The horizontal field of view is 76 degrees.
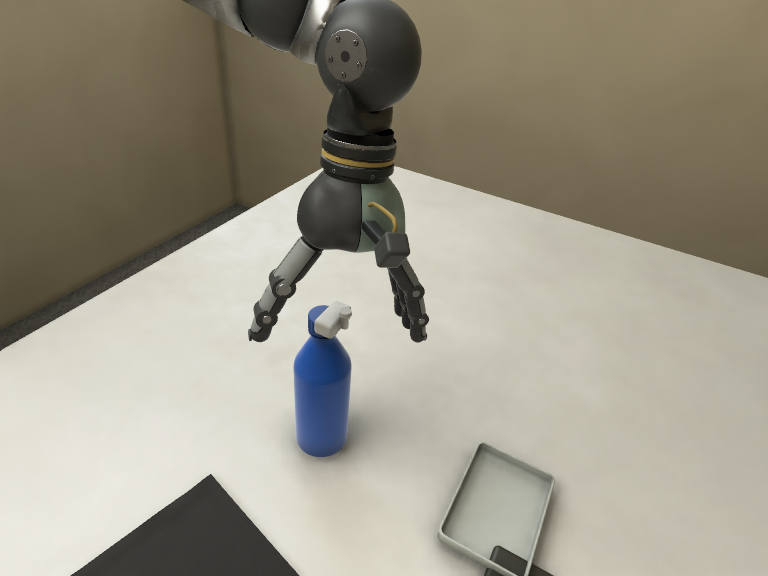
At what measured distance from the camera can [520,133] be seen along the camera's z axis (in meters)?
1.725

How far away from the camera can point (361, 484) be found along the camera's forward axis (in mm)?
591

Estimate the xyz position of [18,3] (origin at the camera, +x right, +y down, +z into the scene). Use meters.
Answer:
(-1.081, -0.842, 1.450)

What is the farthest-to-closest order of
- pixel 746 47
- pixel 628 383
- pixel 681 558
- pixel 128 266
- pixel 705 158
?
pixel 128 266, pixel 705 158, pixel 746 47, pixel 628 383, pixel 681 558

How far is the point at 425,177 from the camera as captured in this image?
1312 millimetres

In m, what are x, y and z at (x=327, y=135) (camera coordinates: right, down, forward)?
(-0.045, -0.121, 0.388)

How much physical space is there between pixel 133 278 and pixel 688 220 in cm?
163.3

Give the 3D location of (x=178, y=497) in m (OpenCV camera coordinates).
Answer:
(-0.234, 0.239, 0.559)

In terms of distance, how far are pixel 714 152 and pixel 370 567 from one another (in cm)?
156.3

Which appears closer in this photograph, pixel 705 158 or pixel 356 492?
pixel 356 492

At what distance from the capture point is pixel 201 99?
2171 mm

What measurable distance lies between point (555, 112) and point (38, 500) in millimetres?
1668

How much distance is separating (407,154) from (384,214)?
1663 millimetres

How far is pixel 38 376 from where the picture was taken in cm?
67.8

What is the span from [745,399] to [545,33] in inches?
48.93

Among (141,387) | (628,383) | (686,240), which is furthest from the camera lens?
(686,240)

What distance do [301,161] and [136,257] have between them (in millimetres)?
846

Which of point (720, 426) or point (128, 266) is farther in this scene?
point (128, 266)

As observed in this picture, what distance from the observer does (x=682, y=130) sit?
58.66 inches

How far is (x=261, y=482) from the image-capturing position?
1.911ft

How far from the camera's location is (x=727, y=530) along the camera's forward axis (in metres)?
0.584

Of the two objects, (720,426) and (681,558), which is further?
(720,426)

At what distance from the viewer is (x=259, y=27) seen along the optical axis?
35.4cm
